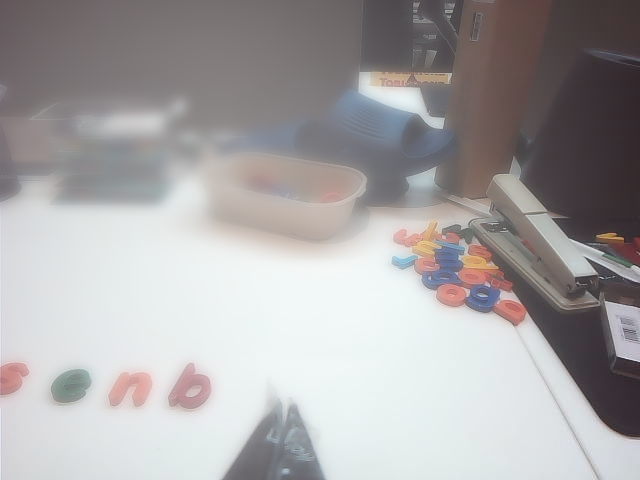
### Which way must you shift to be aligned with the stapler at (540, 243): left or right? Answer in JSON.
{"answer": "right"}

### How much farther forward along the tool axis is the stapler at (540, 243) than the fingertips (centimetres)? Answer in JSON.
{"answer_cm": 27.8}

